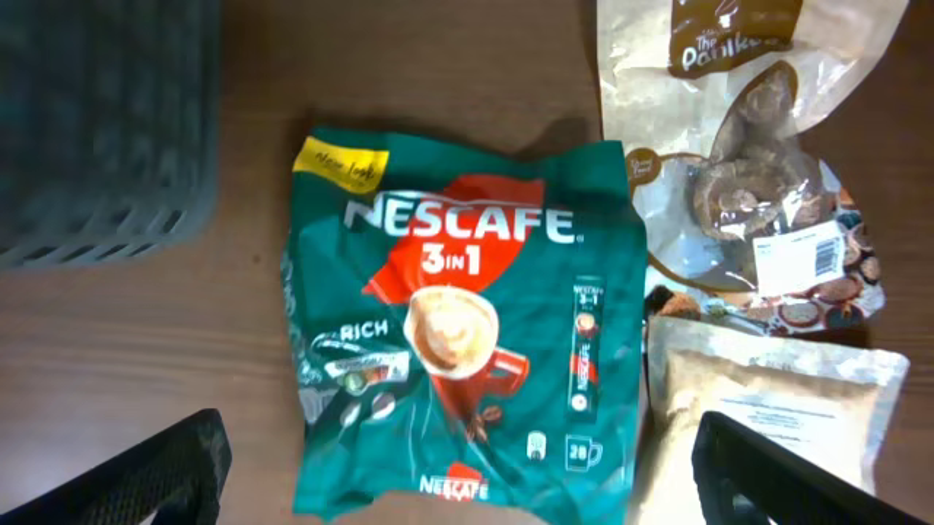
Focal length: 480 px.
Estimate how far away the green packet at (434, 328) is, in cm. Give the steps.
Real span ≈ 18.8 cm
Edge pixels: (290, 321), (639, 338)
Span in pixels = √((639 - 290)² + (338 - 321)²) = 349 px
Depth = focal length × real span / span in pixels = 480 × 18.8 / 349 = 25.9 cm
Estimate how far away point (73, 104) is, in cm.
18.1
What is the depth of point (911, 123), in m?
0.309
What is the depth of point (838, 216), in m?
0.275
